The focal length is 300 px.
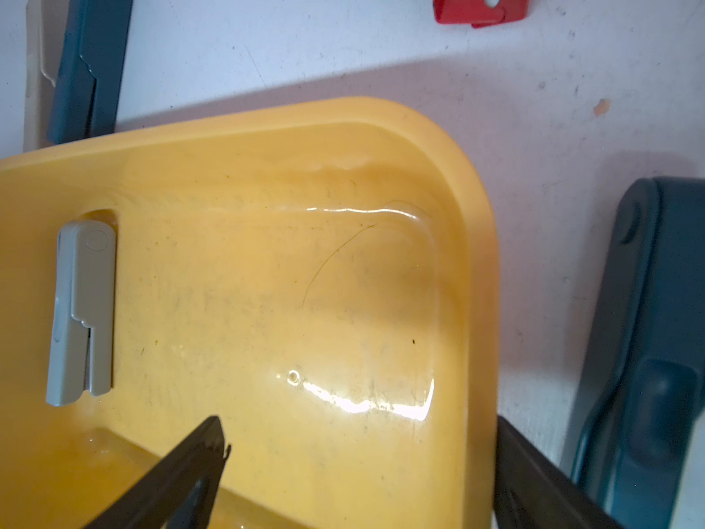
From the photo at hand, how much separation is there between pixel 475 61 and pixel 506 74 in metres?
0.017

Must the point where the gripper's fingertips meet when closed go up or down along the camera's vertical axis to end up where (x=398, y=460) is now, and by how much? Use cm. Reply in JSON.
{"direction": "down", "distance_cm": 5.0}

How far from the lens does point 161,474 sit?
67 mm

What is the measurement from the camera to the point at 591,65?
0.129 meters

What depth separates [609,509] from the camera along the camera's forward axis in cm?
10.2

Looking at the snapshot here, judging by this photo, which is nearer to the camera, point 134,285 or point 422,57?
point 422,57

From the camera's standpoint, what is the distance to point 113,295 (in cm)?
26.2

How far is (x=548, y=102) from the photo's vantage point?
135mm

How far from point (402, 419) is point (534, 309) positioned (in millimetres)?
87

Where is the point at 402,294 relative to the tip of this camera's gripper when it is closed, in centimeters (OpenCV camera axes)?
(2.3, -3.5, 6.3)

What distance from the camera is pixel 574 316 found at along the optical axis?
13.3 cm

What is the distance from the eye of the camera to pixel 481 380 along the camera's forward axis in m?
0.084

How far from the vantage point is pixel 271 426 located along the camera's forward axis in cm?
19.6

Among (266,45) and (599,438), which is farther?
(266,45)

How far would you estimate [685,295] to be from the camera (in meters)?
0.095

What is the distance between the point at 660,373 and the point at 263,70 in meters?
0.248

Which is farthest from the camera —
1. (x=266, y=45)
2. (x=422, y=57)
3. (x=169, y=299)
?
(x=169, y=299)

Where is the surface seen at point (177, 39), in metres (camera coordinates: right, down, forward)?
(-0.137, -0.164, 0.236)

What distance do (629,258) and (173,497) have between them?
156 millimetres

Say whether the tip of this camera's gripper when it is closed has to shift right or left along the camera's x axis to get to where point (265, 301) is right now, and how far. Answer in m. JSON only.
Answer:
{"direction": "left", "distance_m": 0.059}

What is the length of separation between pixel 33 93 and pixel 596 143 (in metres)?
0.420

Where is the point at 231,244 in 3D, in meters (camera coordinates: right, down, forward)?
(-0.082, -0.012, 0.204)

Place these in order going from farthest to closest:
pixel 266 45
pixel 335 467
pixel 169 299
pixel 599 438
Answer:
1. pixel 169 299
2. pixel 266 45
3. pixel 335 467
4. pixel 599 438

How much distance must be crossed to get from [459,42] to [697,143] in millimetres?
109

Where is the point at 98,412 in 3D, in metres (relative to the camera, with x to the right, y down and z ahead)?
(-0.230, 0.125, 0.274)

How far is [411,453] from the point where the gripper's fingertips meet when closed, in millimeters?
84
